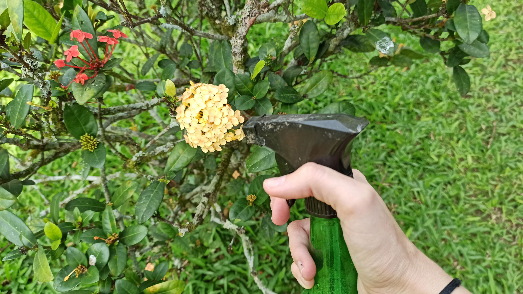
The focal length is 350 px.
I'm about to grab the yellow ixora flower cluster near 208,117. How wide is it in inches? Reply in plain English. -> The yellow ixora flower cluster near 208,117 is approximately 2.6 in in width.
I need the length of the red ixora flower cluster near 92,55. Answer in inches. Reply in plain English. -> The actual length of the red ixora flower cluster near 92,55 is close to 3.0 in.
